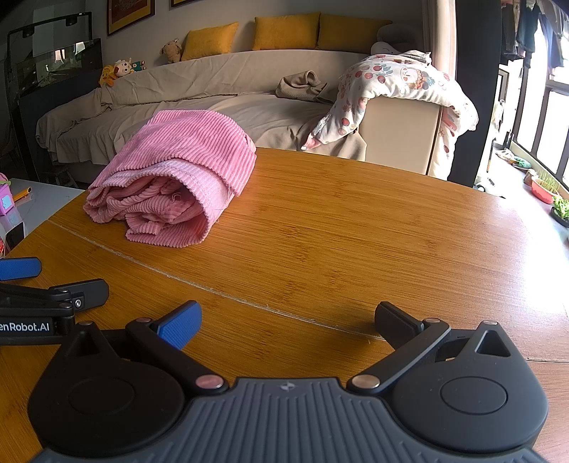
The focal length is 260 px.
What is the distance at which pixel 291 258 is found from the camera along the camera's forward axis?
198 millimetres

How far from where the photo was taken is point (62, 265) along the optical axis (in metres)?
0.184

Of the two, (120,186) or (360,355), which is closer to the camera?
(360,355)

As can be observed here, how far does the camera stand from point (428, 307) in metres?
0.159

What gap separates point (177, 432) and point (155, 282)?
158 millimetres

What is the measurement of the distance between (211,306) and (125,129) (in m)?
1.349

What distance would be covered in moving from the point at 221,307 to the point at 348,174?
22.9 centimetres

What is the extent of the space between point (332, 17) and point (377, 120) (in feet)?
3.217

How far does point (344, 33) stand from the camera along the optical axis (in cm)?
107.0

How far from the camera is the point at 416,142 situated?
660 millimetres

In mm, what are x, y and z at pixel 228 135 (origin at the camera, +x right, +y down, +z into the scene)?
(-60, -108, 249)

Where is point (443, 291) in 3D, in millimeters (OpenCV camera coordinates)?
(114, 36, 169)

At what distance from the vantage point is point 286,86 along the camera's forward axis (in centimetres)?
109.7

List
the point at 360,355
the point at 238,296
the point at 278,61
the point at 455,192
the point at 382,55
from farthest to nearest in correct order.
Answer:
the point at 278,61 → the point at 382,55 → the point at 455,192 → the point at 238,296 → the point at 360,355

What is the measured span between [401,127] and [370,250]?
60.3cm

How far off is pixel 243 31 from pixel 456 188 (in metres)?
1.691

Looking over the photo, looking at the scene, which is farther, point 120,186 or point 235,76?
point 235,76

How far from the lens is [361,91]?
0.587 m

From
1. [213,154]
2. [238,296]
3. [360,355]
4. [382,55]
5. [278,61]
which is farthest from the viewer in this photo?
[278,61]

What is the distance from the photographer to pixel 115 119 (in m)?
1.175

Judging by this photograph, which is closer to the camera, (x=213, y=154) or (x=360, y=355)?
(x=360, y=355)

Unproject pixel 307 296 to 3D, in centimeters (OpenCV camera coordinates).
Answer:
(1.3, 3.5, 16.9)

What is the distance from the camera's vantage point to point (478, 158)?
1019 millimetres
